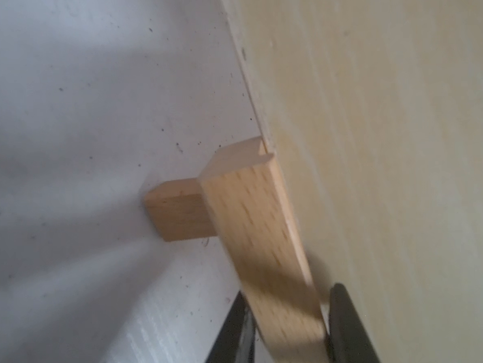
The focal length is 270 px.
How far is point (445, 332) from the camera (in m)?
0.09
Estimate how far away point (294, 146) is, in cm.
7.8
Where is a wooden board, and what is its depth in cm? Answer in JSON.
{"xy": [434, 35], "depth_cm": 8.2}
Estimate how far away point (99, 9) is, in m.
0.10
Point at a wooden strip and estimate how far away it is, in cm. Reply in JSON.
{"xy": [245, 196], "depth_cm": 6.8}
